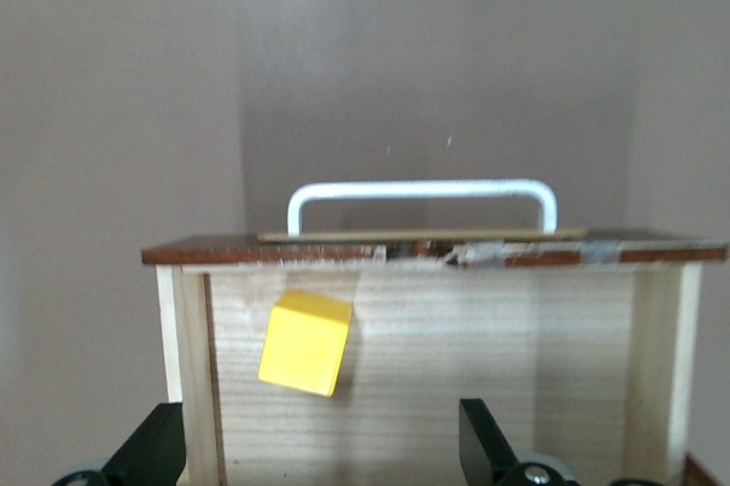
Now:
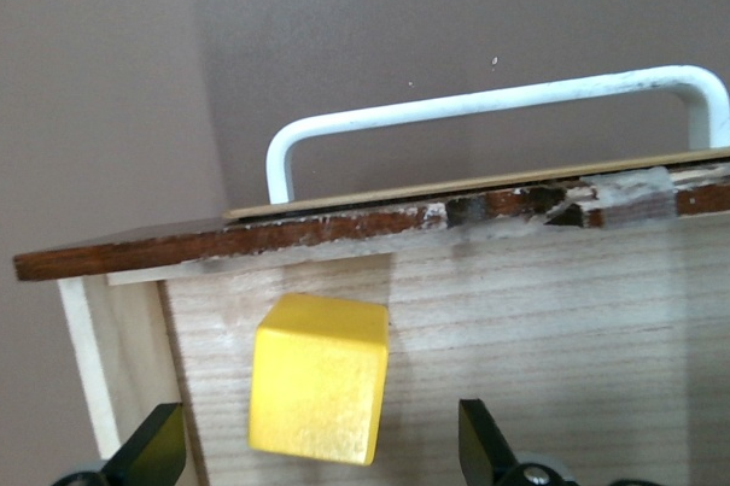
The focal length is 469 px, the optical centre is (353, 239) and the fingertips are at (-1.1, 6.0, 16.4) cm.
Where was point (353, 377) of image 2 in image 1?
[326, 342]
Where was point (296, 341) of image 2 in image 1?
[295, 318]
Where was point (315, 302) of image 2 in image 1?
[307, 296]
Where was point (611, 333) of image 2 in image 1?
[491, 335]
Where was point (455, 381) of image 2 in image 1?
[391, 357]
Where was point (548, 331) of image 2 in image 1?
[452, 330]
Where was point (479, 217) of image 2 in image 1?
[407, 256]
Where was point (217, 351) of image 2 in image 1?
[238, 322]
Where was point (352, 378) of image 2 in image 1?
[326, 342]
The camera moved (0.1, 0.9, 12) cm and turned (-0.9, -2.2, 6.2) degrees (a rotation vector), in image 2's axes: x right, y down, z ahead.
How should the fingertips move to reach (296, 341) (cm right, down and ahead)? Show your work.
Match in image 1: (295, 318)
Lens distortion: small
With the camera's turn undone = (295, 318) rotated by (0.9, 2.2, -6.2) degrees = (322, 315)
Disparity in x = 322 - 296 = 26 px
Pixels from centre = 322 - 353 = -31 px
Depth = (focal length * move right - pixels from centre * move ahead) / disparity = (469 * 0.1 - (-31) * 12) / 26 = (46.9 - (-372)) / 26 = 418.9 / 26 = 16.1 cm
Right of the camera = (x - centre x) * depth / focal length = (296 - 353) * 16.1 / 469 = -2.0 cm
Down from the camera = (y - centre y) * depth / focal length = (341 - 239) * 16.1 / 469 = 3.5 cm
Offset = (right, down, depth) - fingertips = (-2.0, 3.5, 16.1) - (-1.1, 6.0, 16.4) = (-0.9, -2.5, -0.3) cm
Between the fingers? no
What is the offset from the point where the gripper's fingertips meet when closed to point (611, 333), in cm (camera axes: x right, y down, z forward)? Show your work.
Match in image 1: (491, 335)
Lens distortion: small
With the camera's turn undone = (491, 335) rotated by (0.9, 2.2, -6.2) degrees = (520, 312)
Disparity in x = 520 - 611 = -91 px
Pixels from centre = 520 - 353 = 167 px
Depth = (focal length * move right - pixels from centre * move ahead) / disparity = (469 * 0.1 - 167 * 12) / (-91) = (46.9 - 2004) / (-91) = -1957.1 / (-91) = 21.5 cm
Right of the camera = (x - centre x) * depth / focal length = (611 - 353) * 21.5 / 469 = 11.8 cm
Down from the camera = (y - centre y) * depth / focal length = (333 - 239) * 21.5 / 469 = 4.3 cm
Offset = (right, down, depth) - fingertips = (11.8, 4.3, 21.5) - (-1.1, 6.0, 16.4) = (12.9, -1.7, 5.1) cm
Between the fingers? no
